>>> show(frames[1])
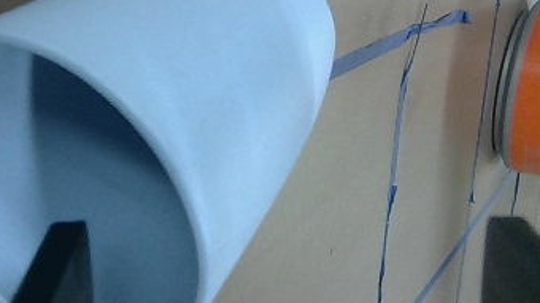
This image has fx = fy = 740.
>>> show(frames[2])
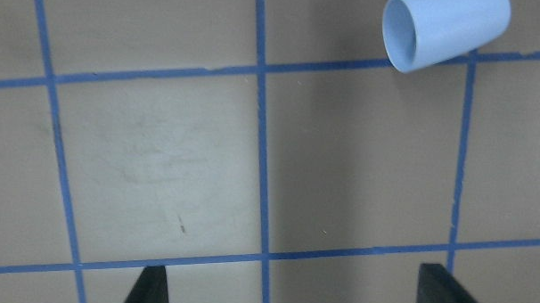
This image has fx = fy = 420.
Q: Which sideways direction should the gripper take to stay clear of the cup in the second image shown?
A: Left
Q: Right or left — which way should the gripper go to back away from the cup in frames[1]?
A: Right
